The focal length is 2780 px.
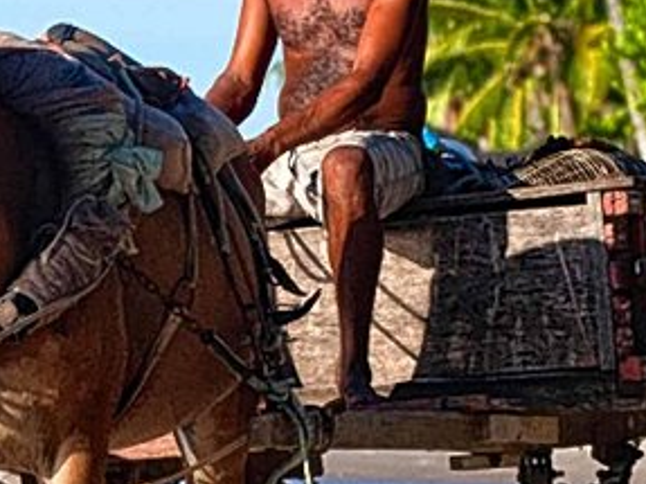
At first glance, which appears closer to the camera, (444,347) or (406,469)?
(444,347)

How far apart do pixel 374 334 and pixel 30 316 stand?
2.45 metres

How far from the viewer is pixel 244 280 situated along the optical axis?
25.4 feet

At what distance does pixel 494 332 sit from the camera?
340 inches

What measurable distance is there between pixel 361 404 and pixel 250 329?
21.4 inches

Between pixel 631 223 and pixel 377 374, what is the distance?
37.2 inches

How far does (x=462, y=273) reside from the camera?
8.67 meters

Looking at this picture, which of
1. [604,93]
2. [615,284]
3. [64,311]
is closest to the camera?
[64,311]

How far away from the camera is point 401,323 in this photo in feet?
28.6

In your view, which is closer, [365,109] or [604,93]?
[365,109]

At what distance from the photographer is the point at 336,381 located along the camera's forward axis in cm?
837

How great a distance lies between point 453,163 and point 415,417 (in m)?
1.07

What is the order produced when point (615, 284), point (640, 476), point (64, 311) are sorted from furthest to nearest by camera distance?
1. point (640, 476)
2. point (615, 284)
3. point (64, 311)

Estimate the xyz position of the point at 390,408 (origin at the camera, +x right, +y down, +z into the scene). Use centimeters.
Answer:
(20, 49, 823)

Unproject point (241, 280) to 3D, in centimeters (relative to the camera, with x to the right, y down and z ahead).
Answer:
(-23, 11, 773)

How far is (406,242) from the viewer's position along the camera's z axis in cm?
868

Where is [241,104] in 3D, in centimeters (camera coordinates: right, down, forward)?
(-26, -45, 903)

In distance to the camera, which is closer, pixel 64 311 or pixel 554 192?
pixel 64 311

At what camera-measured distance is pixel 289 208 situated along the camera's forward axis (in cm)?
867

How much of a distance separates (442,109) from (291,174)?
166ft

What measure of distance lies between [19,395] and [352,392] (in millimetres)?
1725

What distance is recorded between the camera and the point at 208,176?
24.6ft

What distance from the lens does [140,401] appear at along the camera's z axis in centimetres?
719
